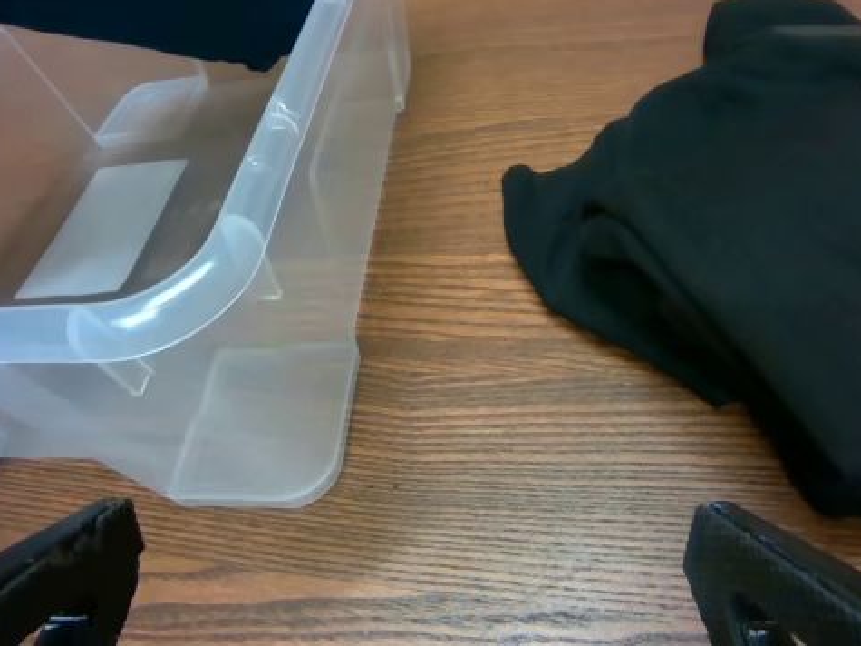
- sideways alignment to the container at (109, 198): left 205 millimetres
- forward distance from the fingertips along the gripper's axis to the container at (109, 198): 316 millimetres
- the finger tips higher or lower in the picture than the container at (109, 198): lower
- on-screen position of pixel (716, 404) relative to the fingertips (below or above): above
